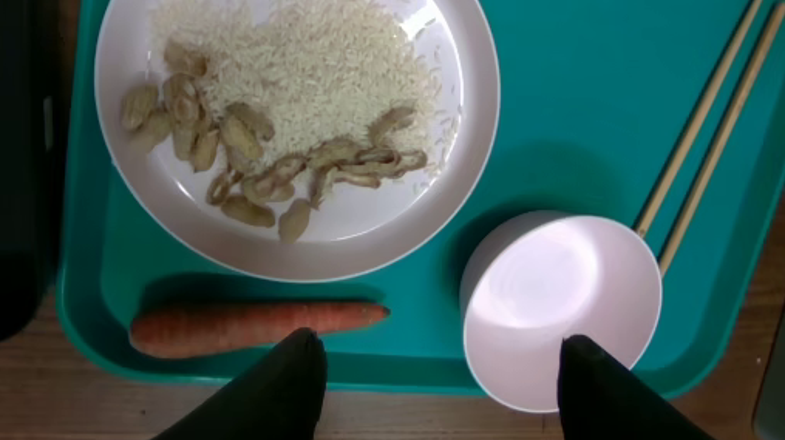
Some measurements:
With pixel rows counted downward from the top edge, which has the smaller row number, the stick seen at (779, 11) or the carrot seen at (180, 331)? Return JSON.
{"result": "the stick"}
If you packed items into a bag while scanning the picture left to right, would the stick seen at (779, 11) go in after the carrot seen at (180, 331)? Return JSON.
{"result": "yes"}
Suppose the wrist-camera picture is spun 180 degrees. Of the stick seen at (779, 11) or the carrot seen at (180, 331), which ends up closer to the image's bottom? Return JSON.
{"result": "the stick"}
Would lifting the carrot seen at (180, 331) straight up in the picture leave it on the right side of the image? Return JSON.
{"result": "no"}
